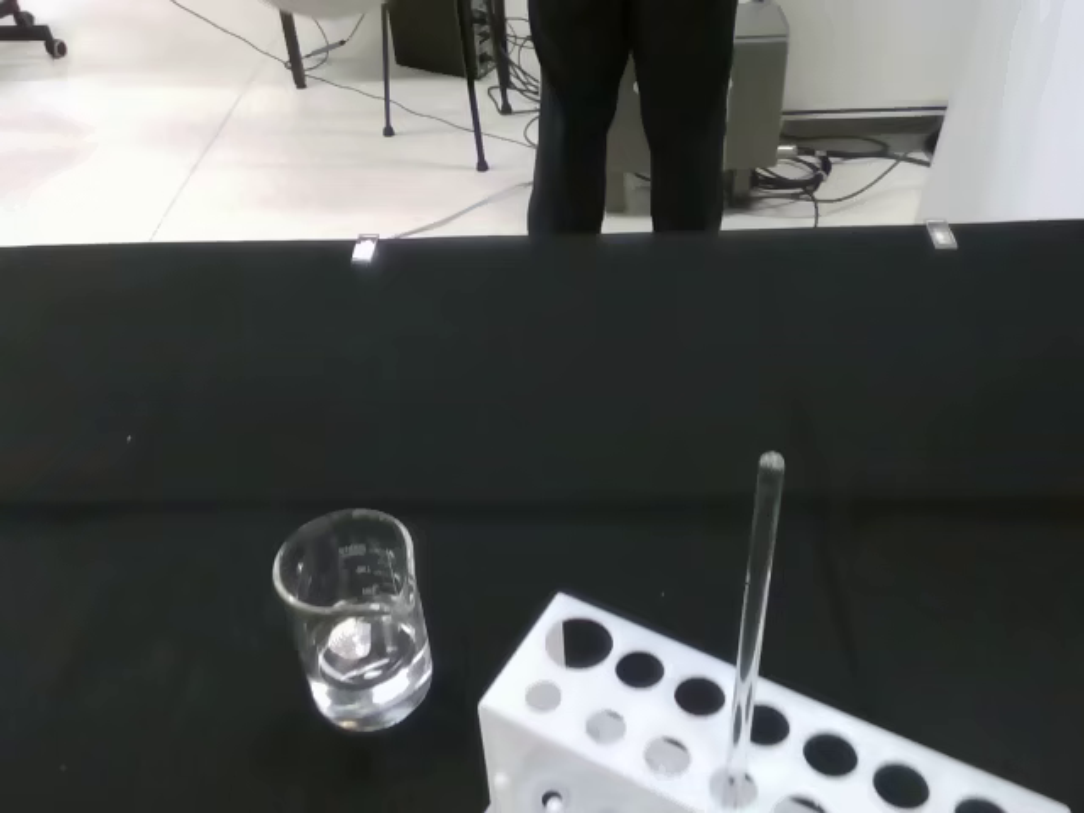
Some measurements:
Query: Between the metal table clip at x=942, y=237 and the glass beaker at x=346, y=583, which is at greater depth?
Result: I'd go with the metal table clip.
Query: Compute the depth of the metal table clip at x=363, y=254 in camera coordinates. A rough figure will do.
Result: I'd estimate 92 centimetres.
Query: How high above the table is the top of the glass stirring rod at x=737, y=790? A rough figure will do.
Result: It reaches 25 centimetres.
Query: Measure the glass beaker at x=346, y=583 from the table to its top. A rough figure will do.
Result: It stands 10 centimetres high.
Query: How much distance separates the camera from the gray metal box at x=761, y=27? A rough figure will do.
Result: Looks like 225 centimetres.
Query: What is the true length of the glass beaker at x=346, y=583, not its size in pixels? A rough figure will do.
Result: 11 centimetres or so.
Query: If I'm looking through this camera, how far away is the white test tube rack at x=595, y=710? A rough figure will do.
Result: About 44 centimetres from the camera.
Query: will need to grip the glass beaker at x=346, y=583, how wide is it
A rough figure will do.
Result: It's about 6 centimetres across.
